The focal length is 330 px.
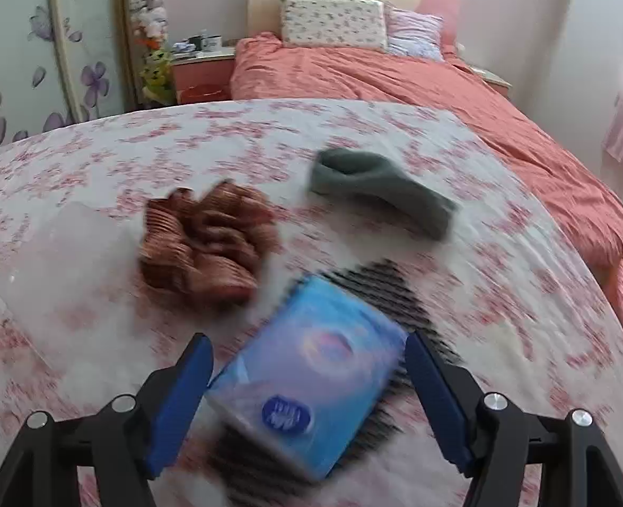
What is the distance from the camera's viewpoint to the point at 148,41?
1595 millimetres

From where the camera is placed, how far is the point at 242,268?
0.152 metres

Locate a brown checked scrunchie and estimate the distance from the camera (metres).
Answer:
(205, 251), 0.153 metres

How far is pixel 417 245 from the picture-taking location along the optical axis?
8.09 inches

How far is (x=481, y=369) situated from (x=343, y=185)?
0.458 ft

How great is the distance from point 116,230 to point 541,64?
11.379ft

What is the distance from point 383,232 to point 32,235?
0.269 m

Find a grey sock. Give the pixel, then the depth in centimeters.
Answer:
(380, 188), 19.4 centimeters

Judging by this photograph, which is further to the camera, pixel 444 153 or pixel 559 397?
pixel 444 153

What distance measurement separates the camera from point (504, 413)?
64 mm

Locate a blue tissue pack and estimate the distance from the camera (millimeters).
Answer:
(312, 367), 113 millimeters

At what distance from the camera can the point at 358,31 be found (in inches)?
66.48

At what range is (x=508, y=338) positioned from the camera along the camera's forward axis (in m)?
0.158

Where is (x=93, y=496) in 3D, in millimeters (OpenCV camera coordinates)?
(-94, 104, 86)

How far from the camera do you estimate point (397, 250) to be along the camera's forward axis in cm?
20.1

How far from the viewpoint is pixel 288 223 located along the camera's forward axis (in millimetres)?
210

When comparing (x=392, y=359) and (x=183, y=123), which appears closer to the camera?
(x=392, y=359)

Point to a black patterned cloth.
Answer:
(386, 288)

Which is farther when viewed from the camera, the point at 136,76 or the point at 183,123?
the point at 136,76

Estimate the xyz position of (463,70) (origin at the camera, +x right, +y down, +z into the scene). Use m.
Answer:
(0.997, -1.205, 1.737)

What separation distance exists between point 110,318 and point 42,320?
5.1 centimetres
